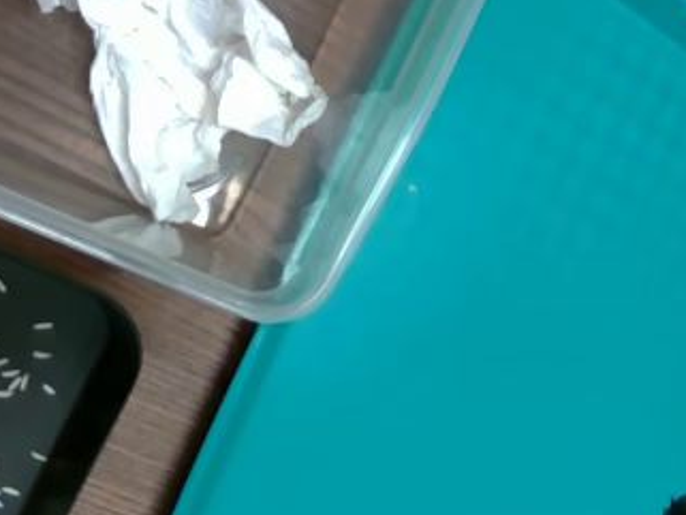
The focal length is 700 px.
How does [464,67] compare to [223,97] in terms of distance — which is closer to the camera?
[223,97]

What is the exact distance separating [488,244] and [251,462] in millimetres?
146

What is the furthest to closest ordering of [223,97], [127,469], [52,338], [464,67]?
[464,67]
[127,469]
[52,338]
[223,97]

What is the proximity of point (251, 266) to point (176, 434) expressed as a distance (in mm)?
78

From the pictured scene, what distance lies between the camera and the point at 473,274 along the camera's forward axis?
0.326 metres

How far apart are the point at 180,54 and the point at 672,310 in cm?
28.0

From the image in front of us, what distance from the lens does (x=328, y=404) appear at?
1.014ft

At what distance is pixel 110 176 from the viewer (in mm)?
265

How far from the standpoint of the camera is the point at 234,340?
0.293 metres

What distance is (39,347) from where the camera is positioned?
26.2cm

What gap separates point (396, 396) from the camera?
0.320 meters

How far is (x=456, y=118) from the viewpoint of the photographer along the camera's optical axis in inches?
12.30

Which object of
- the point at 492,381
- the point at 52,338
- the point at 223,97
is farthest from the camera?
the point at 492,381

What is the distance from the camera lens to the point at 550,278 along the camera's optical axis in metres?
0.341

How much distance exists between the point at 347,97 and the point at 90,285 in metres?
0.130

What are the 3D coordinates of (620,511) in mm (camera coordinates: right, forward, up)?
(152, 376, -139)

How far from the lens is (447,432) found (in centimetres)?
33.2

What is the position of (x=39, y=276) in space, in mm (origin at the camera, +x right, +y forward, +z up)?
(-115, 260, -7)

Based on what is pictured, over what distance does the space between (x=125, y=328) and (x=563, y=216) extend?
0.686ft

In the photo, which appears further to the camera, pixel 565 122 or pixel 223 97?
pixel 565 122

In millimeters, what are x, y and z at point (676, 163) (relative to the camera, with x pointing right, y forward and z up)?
(170, 357, 48)

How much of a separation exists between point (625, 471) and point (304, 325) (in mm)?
203

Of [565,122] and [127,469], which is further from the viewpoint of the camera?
[565,122]
